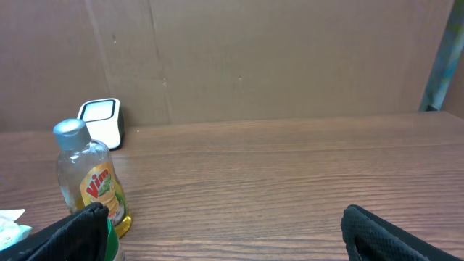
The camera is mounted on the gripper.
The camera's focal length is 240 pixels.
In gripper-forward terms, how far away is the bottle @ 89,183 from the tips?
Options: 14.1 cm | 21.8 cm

14.1 cm

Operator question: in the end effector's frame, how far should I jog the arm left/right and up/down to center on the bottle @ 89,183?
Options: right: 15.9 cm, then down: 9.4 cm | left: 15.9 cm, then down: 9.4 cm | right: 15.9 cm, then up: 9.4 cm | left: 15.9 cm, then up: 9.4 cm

left: 15.9 cm, then down: 9.4 cm

